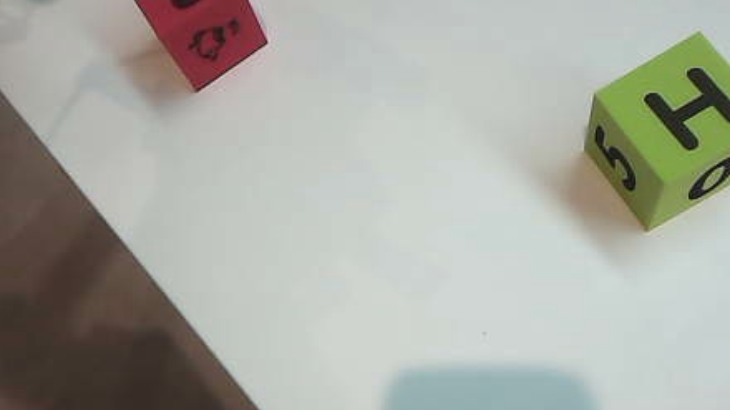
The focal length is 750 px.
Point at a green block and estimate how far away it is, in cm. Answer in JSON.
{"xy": [677, 128], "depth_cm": 30.6}
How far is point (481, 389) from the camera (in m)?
0.346
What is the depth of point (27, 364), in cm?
127.5
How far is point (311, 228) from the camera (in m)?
0.388
